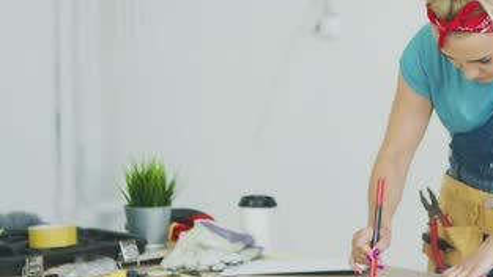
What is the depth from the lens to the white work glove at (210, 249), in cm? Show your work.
Edge pixels: (164, 256), (261, 256)
True size across the line of sight: about 21.5 cm
Size in the image = 261 - 164 = 97 px
Focal length: about 2310 px
Depth = focal length * true size / size in the image = 2310 * 21.5 / 97 = 512.0 cm
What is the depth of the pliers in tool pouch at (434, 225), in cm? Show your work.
Edge pixels: (430, 188), (440, 273)
True size across the line of sight: about 19.7 cm
Size in the image = sqrt((440 - 430)^2 + (273 - 188)^2) = 86 px
Depth = focal length * true size / size in the image = 2310 * 19.7 / 86 = 529.2 cm
